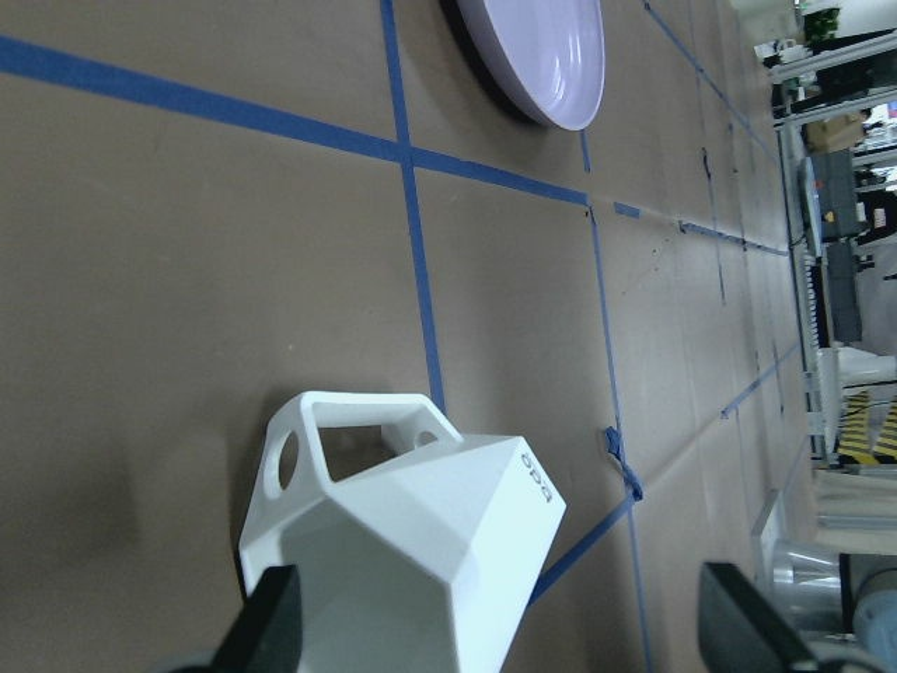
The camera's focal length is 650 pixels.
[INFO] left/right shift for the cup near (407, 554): Left: 0.025 m.
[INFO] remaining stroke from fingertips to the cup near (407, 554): 0.018 m.
